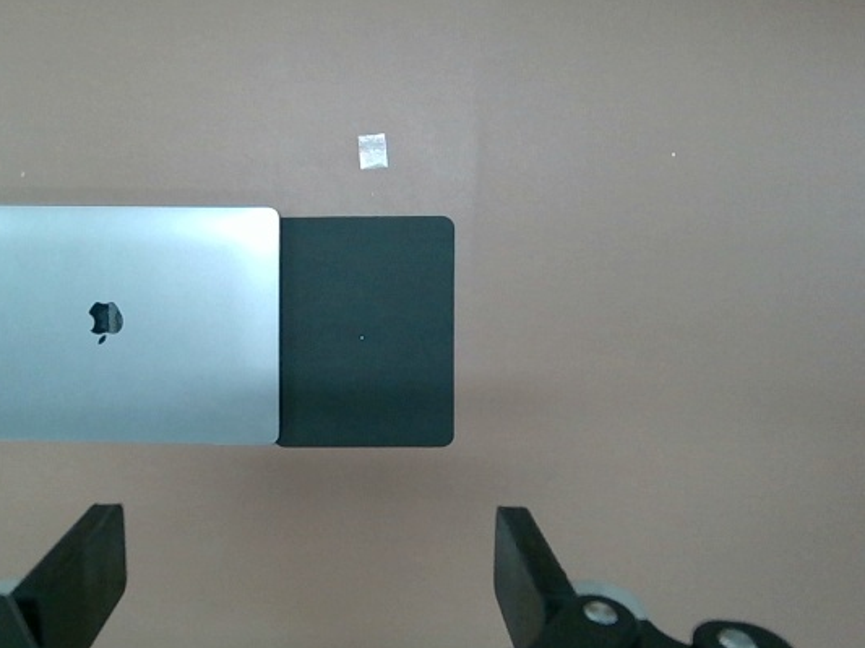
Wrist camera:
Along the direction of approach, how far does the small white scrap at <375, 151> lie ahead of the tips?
40 centimetres in the pointing direction.
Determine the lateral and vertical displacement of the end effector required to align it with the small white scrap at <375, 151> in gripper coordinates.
Shift 3 centimetres to the right and 14 centimetres up.
